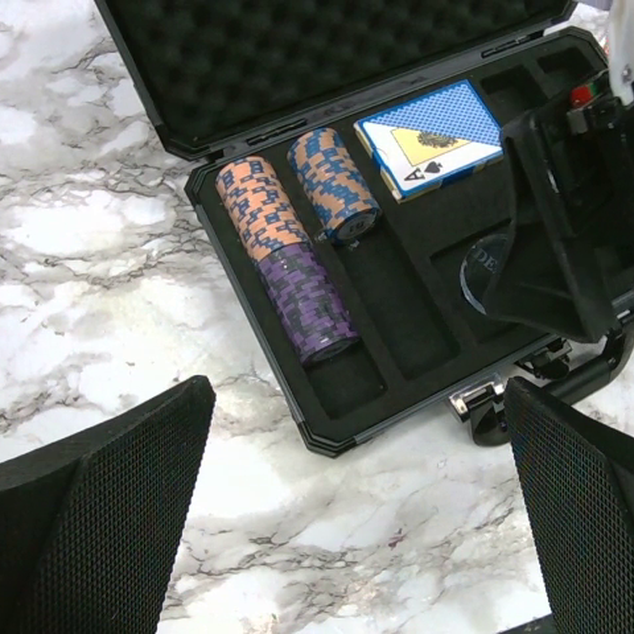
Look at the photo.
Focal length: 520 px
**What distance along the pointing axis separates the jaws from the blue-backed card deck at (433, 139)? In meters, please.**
About 0.241 m along the axis.

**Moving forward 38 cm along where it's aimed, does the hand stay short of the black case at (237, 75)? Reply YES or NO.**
NO.

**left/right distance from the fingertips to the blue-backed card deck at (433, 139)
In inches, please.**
1.7 in right, approximately.

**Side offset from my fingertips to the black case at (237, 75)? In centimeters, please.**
From here, 9.0 cm left.

